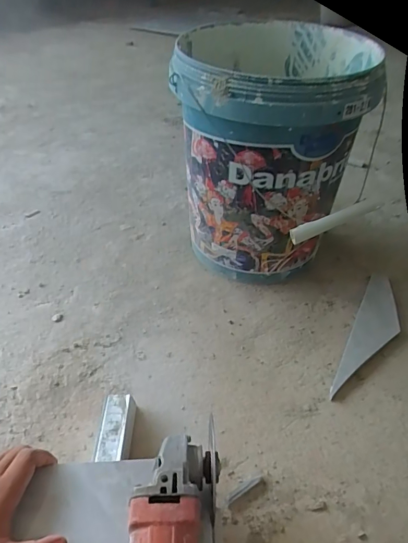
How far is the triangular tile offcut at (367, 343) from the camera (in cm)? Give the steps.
Edge pixels: (376, 274), (332, 400)
Actual span ≈ 21.7 cm
Apparent span = √((376 - 332)² + (400 - 274)²) = 133 px
Focal length ≈ 410 px
Distance from the camera = focal length × actual span / apparent span = 410 × 21.7 / 133 = 66.9 cm
